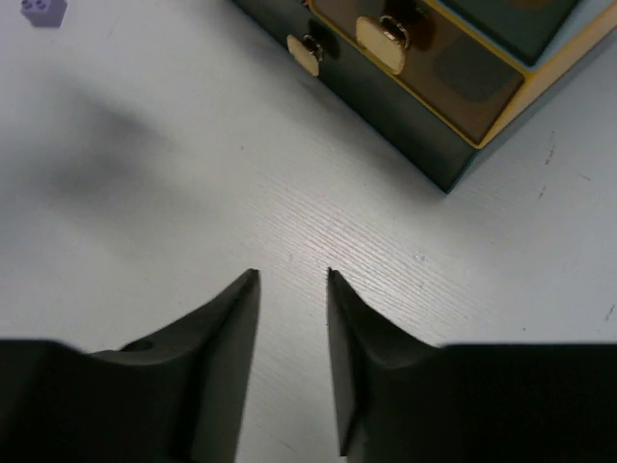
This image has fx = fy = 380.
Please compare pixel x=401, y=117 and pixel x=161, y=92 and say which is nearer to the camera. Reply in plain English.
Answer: The nearer one is pixel x=401, y=117.
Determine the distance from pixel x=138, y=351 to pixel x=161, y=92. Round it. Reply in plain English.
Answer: That's roughly 37 cm.
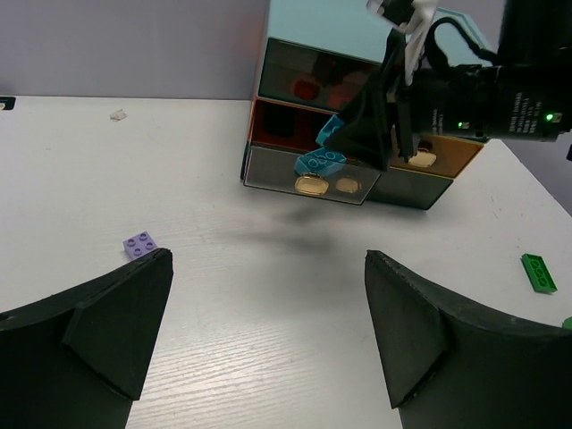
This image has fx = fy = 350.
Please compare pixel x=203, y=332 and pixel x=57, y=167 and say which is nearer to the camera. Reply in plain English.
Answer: The nearer one is pixel x=203, y=332.
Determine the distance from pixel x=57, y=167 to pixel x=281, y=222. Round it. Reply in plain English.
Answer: That's roughly 33 cm.
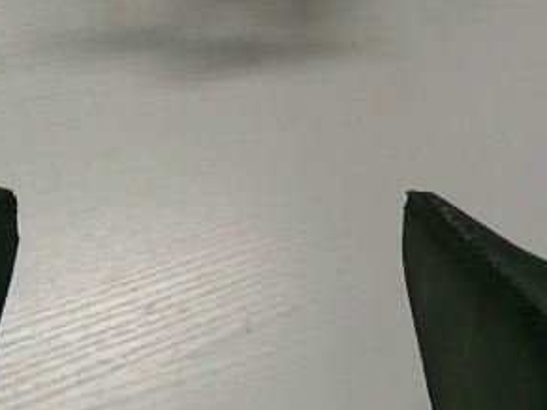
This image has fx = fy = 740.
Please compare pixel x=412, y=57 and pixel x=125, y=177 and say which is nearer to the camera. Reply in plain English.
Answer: The nearer one is pixel x=125, y=177.
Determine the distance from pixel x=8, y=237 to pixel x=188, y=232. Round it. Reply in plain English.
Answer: That's roughly 23 cm.
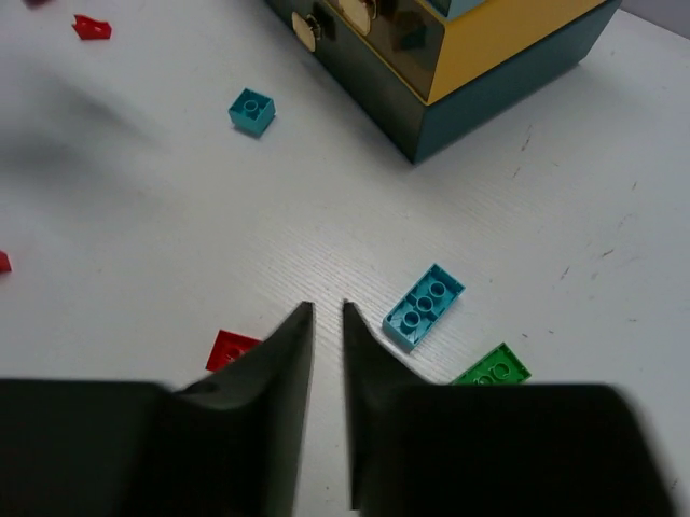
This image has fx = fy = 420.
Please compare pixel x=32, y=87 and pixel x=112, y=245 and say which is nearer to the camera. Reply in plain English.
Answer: The nearer one is pixel x=112, y=245.
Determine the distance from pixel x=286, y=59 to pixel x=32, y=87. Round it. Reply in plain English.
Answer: That's roughly 27 cm.
